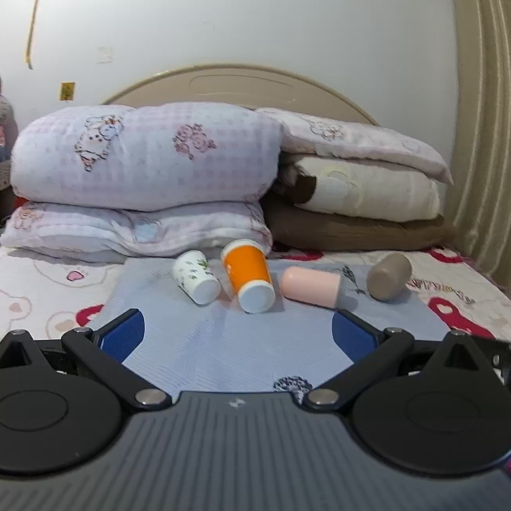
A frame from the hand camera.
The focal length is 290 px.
Operator: As the camera sees it, on which side, left or right, is the small white floral paper cup at pixel (193, 274) free to be touched without a sideways swipe also catching the pink tumbler?
Robot: left
Operator: If the photo is rotated 180 degrees, on which side of the pink tumbler does the small white floral paper cup at pixel (193, 274) appear, left or right?
Robot: right
